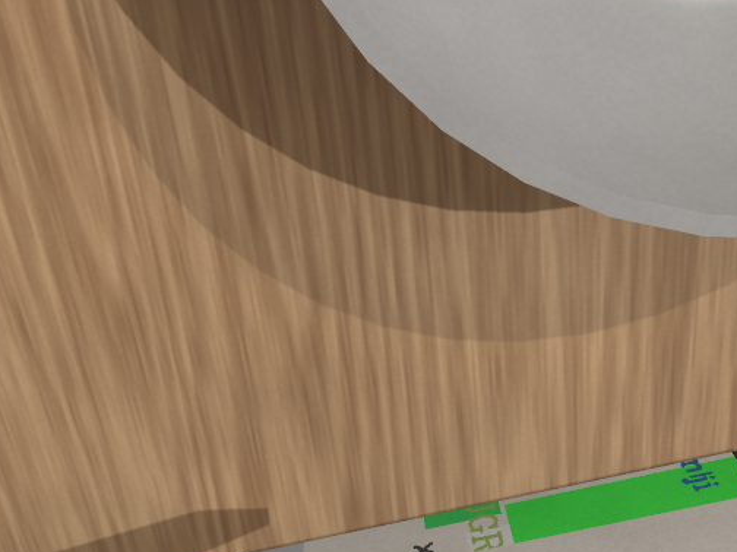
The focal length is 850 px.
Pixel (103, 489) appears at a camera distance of 16.9 cm.
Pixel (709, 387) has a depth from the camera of 16.2 cm.
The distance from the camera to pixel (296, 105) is 13.7 cm.
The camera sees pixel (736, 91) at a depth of 12.1 cm.
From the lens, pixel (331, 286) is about 15.1 cm away.
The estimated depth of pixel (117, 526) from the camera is 17.3 cm.
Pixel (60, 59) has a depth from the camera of 13.3 cm.
